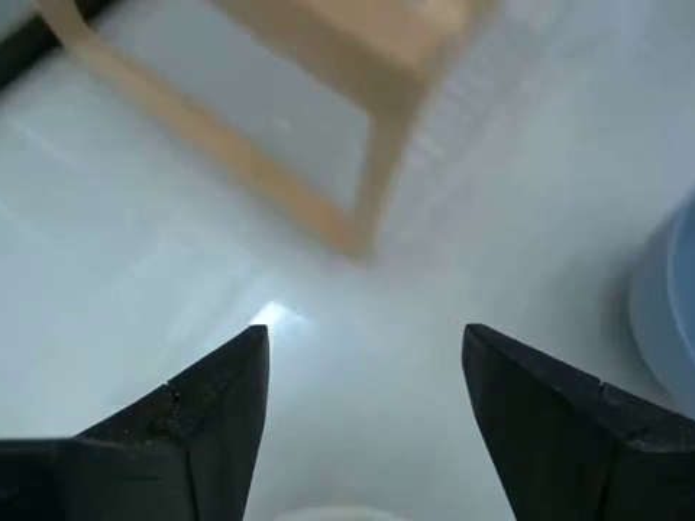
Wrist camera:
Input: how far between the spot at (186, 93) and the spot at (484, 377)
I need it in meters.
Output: 0.315
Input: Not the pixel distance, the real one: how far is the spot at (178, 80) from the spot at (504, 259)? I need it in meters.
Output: 0.265
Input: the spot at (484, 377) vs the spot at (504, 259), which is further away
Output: spot at (504, 259)
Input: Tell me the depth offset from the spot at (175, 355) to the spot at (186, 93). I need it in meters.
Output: 0.060
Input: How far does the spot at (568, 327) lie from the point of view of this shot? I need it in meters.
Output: 0.310
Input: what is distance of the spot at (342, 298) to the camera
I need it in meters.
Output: 0.298
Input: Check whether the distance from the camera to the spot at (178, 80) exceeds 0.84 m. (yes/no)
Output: no
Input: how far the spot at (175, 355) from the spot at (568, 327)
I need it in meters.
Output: 0.248
